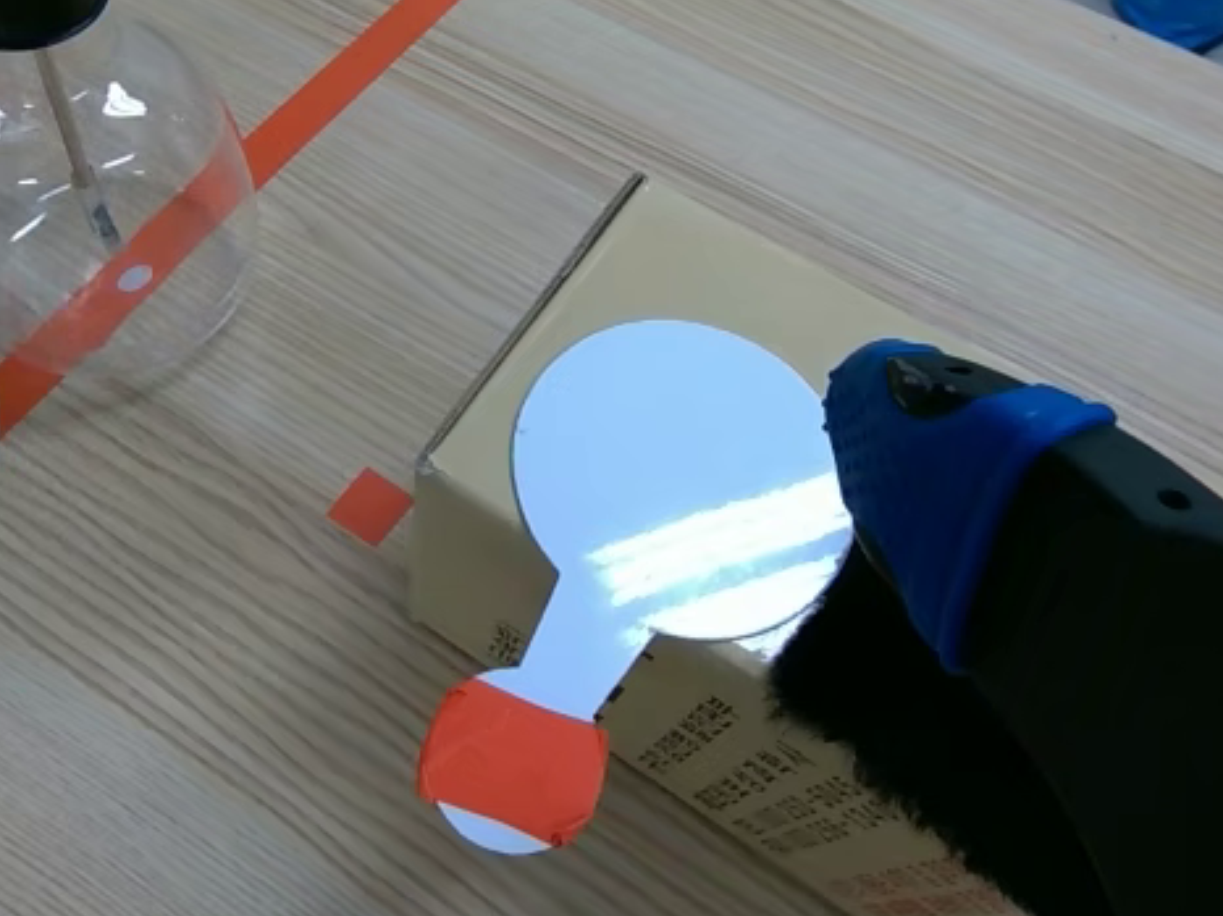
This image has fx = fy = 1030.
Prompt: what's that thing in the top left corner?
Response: it's a clear, rounded container with a black top and a thin stick inside.

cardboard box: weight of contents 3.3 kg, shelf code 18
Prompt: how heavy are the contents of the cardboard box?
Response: 3.3 kg

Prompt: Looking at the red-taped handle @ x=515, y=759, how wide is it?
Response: Approx. 0.8 inches

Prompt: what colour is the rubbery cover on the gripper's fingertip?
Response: it's blue.

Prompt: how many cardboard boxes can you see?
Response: just one

